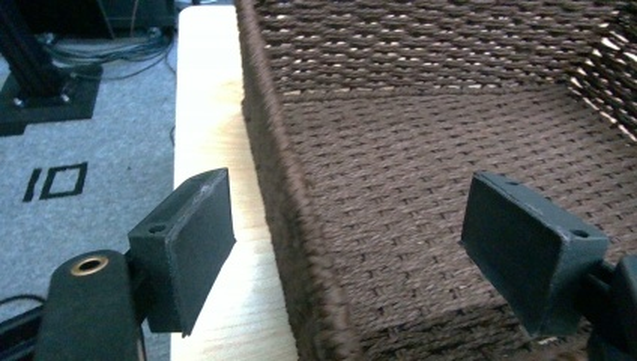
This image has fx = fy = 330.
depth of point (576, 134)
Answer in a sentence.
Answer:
Seen from the camera, point (576, 134) lies at a depth of 33.1 centimeters.
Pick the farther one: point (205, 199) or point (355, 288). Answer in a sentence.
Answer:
Of point (205, 199) and point (355, 288), the more remote from the camera is point (355, 288).
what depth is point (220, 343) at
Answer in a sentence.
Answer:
The camera sees point (220, 343) at a depth of 18.6 centimeters.
